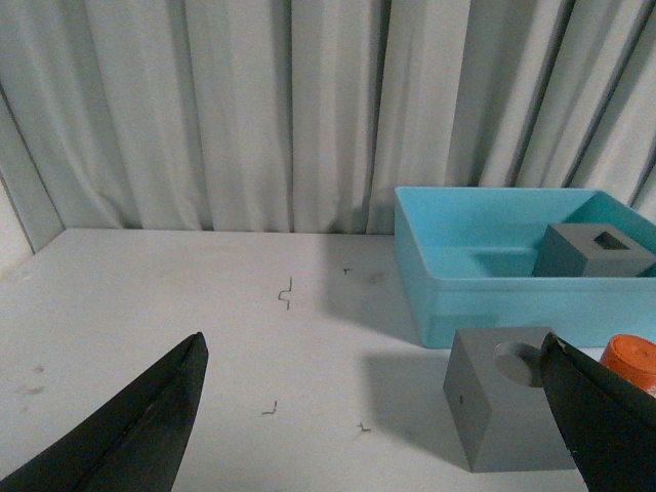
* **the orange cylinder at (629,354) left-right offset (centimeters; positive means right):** 25
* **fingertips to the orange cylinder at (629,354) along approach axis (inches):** 7
